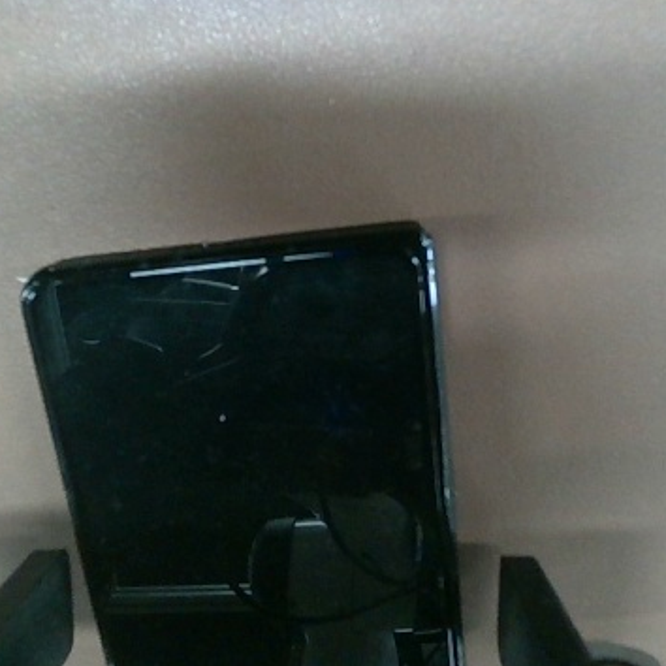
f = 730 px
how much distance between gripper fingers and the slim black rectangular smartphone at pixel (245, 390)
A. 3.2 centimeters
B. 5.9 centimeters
B.
